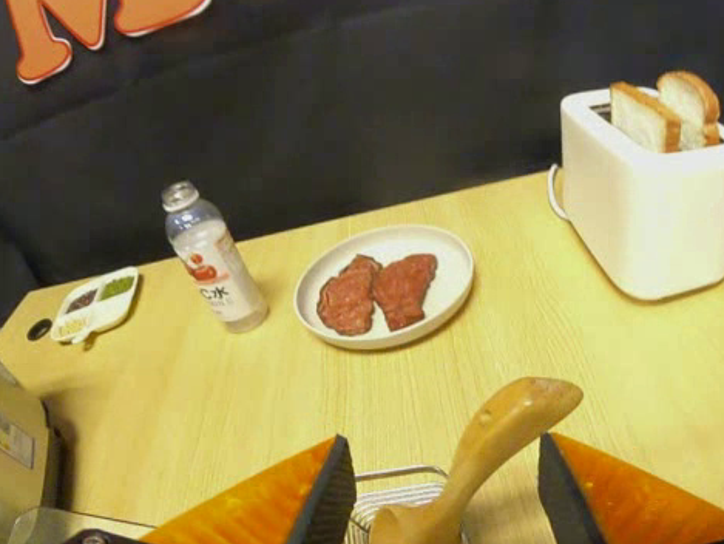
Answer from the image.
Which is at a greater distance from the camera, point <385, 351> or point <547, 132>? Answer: point <547, 132>
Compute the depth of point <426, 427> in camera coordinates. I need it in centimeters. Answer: 36.2
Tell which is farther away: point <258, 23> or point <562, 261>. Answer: point <258, 23>
